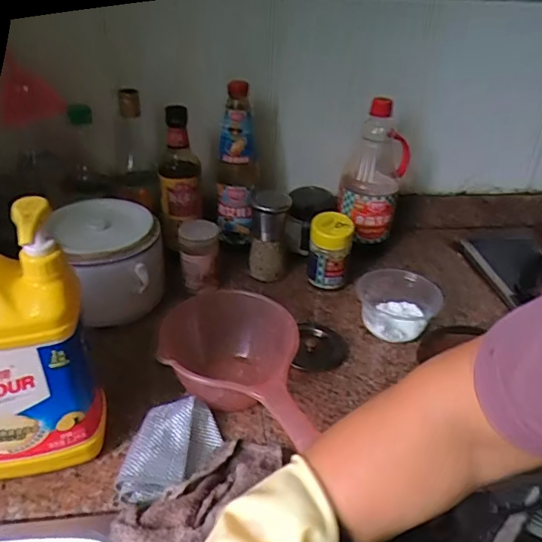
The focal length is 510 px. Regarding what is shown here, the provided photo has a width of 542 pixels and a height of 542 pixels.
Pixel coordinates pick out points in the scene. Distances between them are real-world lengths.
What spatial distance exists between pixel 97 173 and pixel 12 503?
510 mm

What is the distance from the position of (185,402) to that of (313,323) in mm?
247

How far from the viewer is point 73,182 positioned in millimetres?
782

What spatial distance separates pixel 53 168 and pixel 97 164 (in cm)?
6.9

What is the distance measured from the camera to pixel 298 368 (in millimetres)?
647

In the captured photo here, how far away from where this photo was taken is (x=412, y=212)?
991 millimetres

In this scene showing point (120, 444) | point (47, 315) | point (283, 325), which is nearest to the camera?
point (47, 315)

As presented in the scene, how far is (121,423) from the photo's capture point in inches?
22.72

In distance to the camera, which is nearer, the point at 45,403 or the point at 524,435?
the point at 524,435

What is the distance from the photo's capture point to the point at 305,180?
108.7 cm

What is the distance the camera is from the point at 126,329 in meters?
0.69

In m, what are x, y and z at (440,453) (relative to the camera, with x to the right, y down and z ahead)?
(0.098, 0.106, 0.292)

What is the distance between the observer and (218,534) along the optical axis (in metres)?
0.29

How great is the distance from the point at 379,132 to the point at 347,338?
0.34m

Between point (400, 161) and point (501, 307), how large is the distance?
0.945 ft

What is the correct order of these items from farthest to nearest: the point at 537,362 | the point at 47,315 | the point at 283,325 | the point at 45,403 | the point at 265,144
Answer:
the point at 265,144 → the point at 283,325 → the point at 45,403 → the point at 47,315 → the point at 537,362

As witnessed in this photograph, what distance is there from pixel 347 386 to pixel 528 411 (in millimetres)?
398

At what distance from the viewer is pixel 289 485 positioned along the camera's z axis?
301 millimetres

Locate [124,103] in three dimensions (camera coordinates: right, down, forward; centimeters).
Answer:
(-20.9, -23.9, 72.4)

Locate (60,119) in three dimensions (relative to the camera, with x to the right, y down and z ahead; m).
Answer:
(-0.301, -0.216, 0.723)

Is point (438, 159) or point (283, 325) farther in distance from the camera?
point (438, 159)

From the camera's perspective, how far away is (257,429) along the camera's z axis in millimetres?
571

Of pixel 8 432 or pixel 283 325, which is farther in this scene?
pixel 283 325
